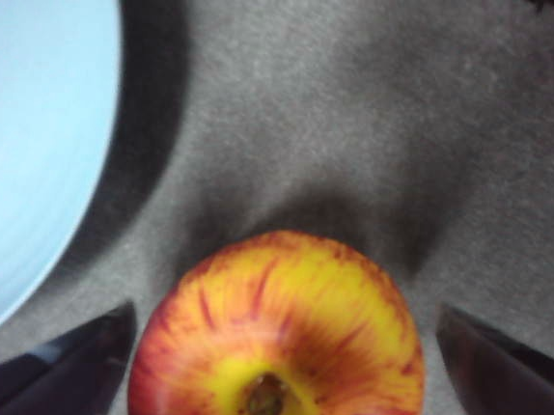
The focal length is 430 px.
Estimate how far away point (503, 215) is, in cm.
14.5
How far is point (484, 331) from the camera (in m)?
0.112
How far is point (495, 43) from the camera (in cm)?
13.8
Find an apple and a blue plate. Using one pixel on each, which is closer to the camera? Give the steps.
Apple: at (286, 332), depth ≈ 8.5 cm
Blue plate: at (45, 53), depth ≈ 13.0 cm
Compare the depths: 8.5 < 13.0
Answer: apple
